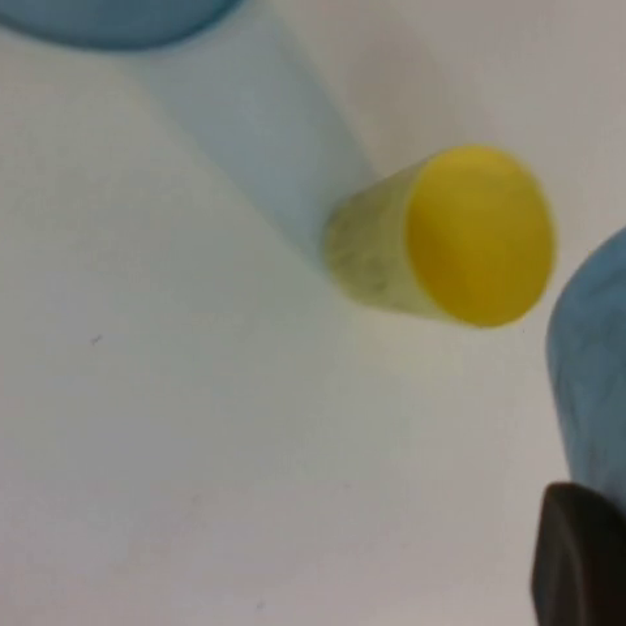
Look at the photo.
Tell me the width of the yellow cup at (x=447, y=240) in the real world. 69 millimetres
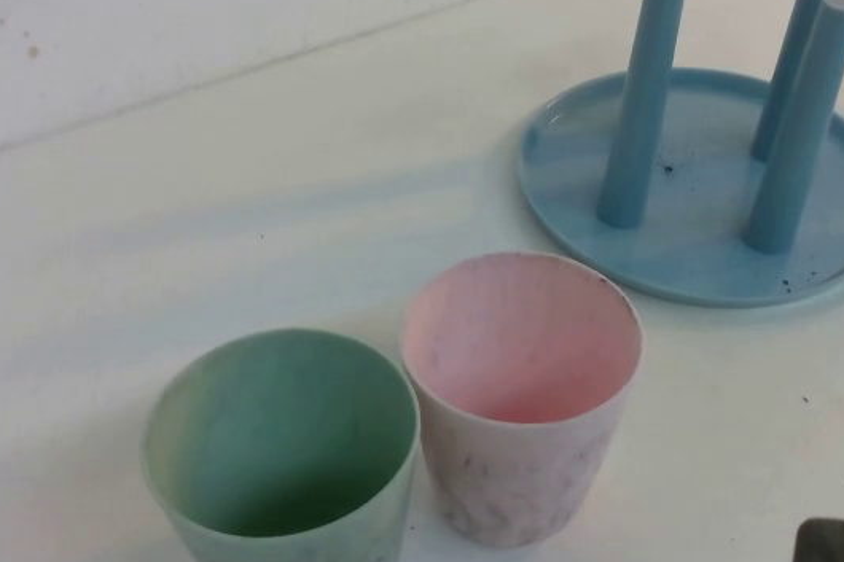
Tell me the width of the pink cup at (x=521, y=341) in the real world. 69 millimetres
